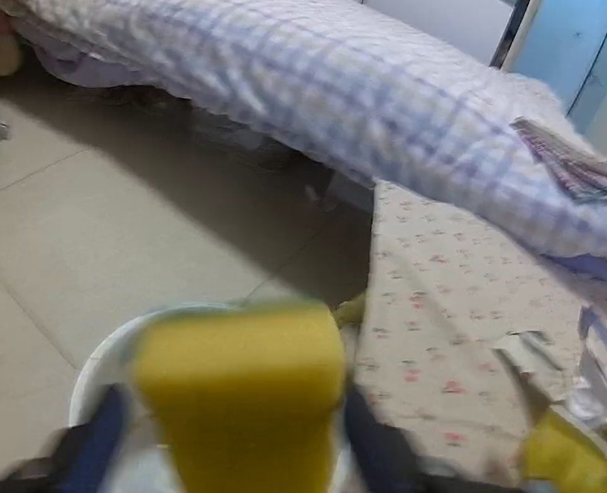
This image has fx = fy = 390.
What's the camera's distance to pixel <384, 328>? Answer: 316 mm.
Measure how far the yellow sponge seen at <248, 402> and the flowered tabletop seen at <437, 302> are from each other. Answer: 294 mm.
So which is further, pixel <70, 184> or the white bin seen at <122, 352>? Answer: Pixel <70, 184>.
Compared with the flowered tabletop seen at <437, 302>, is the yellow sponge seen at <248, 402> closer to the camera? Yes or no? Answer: Yes.
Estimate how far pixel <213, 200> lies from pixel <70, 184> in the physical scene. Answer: 335 mm.
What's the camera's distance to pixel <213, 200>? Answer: 851 mm.
